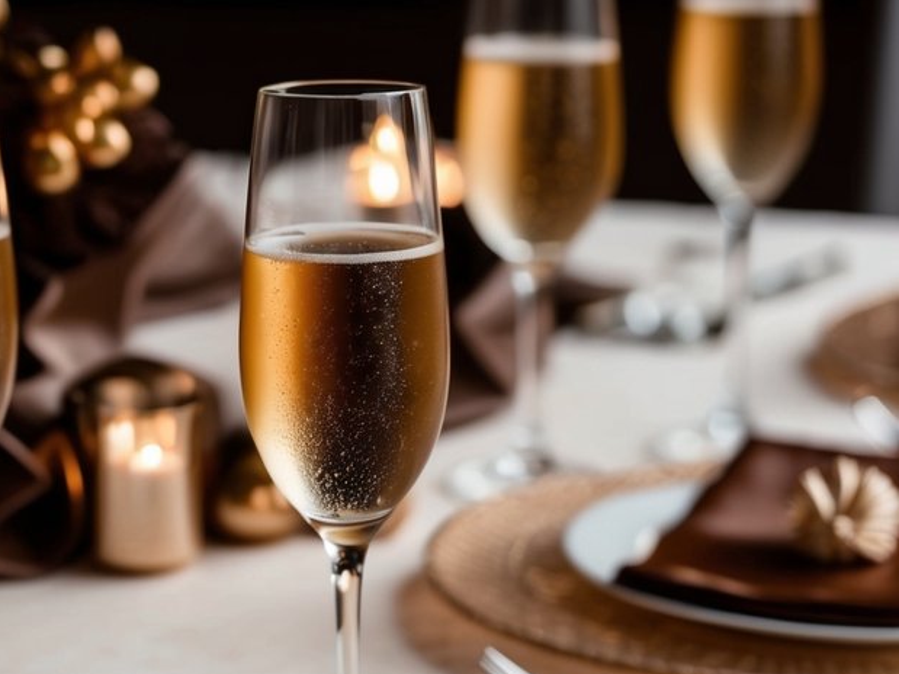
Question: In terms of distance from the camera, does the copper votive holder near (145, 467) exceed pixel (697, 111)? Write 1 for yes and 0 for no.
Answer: 0

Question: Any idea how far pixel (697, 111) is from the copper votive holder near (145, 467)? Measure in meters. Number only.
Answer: 0.41

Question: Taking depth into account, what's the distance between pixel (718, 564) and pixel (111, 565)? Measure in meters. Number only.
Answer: 0.26

